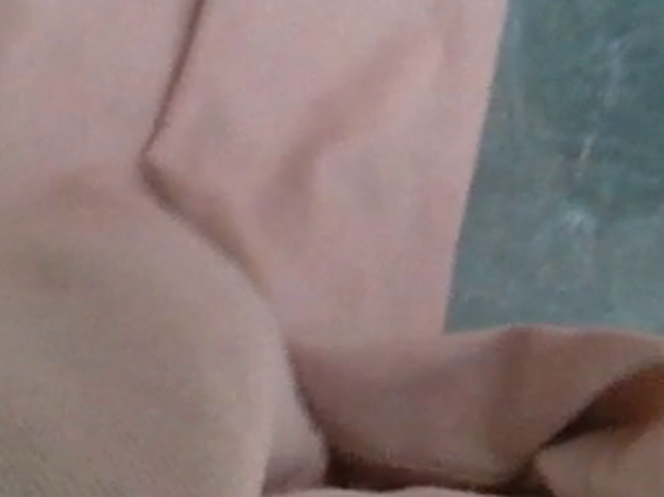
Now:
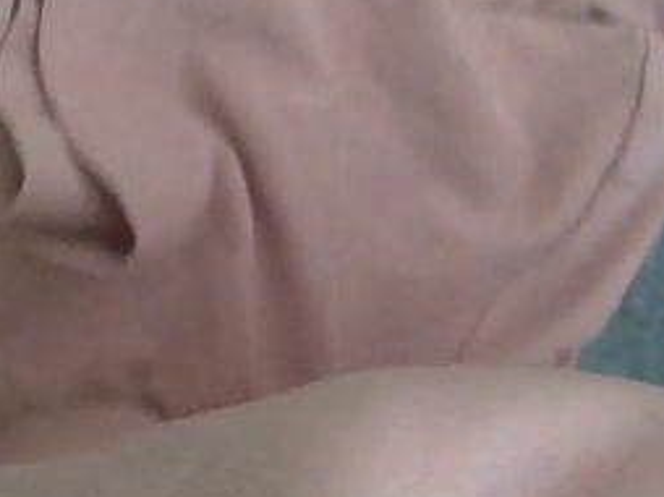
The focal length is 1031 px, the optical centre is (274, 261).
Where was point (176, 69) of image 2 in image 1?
out of view
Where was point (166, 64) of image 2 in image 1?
out of view
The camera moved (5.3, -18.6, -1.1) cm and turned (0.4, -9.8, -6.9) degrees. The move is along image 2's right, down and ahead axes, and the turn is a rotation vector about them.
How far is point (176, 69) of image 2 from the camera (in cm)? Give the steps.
In image 1: out of view, so can't triangulate
Depth by eye ≈ 22.8 cm
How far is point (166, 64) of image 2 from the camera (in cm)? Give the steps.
In image 1: out of view, so can't triangulate
Depth by eye ≈ 22.7 cm
